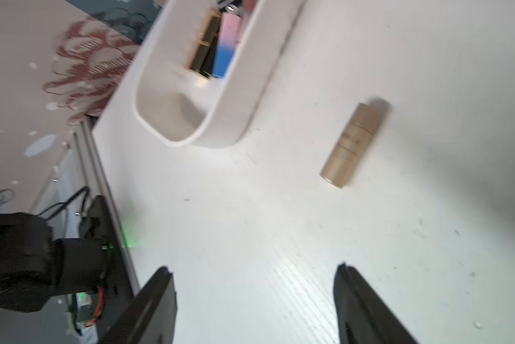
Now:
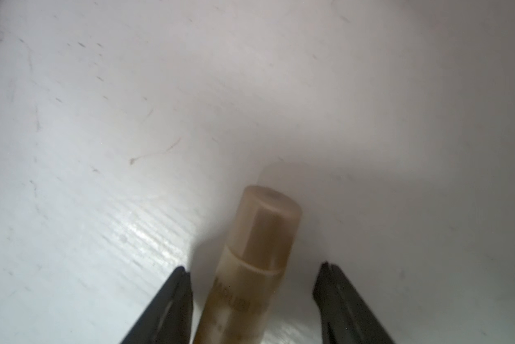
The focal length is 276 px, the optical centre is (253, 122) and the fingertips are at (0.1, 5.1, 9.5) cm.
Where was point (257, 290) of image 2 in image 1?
[364, 138]
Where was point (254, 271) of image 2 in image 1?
[361, 129]
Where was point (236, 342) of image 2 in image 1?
[351, 154]
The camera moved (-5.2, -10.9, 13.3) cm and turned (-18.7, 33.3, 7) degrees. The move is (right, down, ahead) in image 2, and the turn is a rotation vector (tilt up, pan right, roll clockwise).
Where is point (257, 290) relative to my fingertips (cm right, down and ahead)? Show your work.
In image 1: (364, 138)
Lens distortion: small
With the camera's turn undone = (364, 138) rotated by (18.7, -33.3, -7) degrees = (193, 42)
Shift in y = 42 - 290 = -248 px
Pixels from centre = 42 - 122 = -80 px
Depth = (focal length * move down - pixels from centre * move ahead) / shift = (276 * (-10.9) - (-80) * 13.3) / (-248) = (-3008.4 - (-1064)) / (-248) = -1944.4 / (-248) = 7.8 cm
Right of the camera: about 0.1 cm
Down from the camera: about 4.5 cm
Offset = (right, down, depth) - fingertips = (0.1, 4.5, 7.8) - (0.1, 5.1, 9.5) = (0.0, -0.6, -1.7) cm
Between the fingers? maybe
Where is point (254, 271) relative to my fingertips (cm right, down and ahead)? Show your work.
In image 1: (361, 129)
Lens distortion: small
With the camera's turn undone = (361, 129) rotated by (18.7, -33.3, -7) degrees = (189, 32)
Shift in y = 32 - 271 = -239 px
Pixels from centre = 32 - 122 = -90 px
Depth = (focal length * move down - pixels from centre * move ahead) / shift = (276 * (-10.9) - (-90) * 13.3) / (-239) = (-3008.4 - (-1197)) / (-239) = -1811.4 / (-239) = 7.6 cm
Right of the camera: about 0.0 cm
Down from the camera: about 3.8 cm
Offset = (right, down, depth) - fingertips = (0.0, 3.8, 7.6) - (0.1, 5.1, 9.5) = (-0.1, -1.3, -1.9) cm
Between the fingers? no
